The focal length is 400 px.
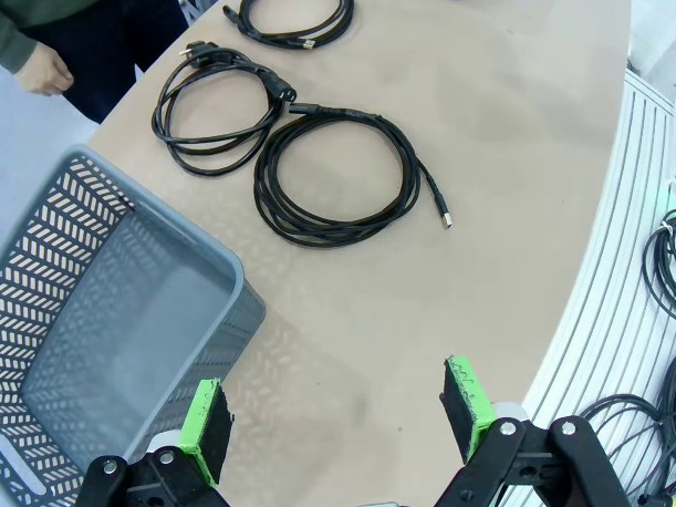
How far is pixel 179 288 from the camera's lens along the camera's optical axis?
38.5cm

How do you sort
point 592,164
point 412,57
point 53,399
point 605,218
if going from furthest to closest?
point 605,218 → point 412,57 → point 592,164 → point 53,399

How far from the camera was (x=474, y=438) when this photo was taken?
0.316ft

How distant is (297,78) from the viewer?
0.453 meters

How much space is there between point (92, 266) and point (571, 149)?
1.896 ft

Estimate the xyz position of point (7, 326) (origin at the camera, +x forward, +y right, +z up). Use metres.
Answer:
(0.306, -0.340, -0.075)

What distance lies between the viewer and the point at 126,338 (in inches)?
14.65

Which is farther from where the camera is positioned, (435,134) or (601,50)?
(601,50)

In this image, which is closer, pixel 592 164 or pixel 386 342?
pixel 386 342

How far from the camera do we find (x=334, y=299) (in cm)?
37.9

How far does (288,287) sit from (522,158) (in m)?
0.296

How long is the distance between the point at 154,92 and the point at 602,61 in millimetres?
644

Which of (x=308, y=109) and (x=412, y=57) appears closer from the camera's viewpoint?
(x=308, y=109)

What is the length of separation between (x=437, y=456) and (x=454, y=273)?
17.8 cm

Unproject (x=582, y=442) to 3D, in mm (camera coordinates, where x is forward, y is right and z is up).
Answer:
(79, 61, -47)

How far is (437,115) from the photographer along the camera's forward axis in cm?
43.2

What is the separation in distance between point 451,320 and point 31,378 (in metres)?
0.478

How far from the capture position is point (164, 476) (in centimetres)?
8.1

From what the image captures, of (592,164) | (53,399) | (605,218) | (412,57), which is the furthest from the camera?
(605,218)

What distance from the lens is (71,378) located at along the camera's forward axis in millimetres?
359

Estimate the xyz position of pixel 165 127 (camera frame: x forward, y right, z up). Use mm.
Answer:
(432, -206, 150)

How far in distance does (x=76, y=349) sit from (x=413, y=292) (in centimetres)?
36.7

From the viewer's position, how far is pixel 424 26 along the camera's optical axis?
47.4cm
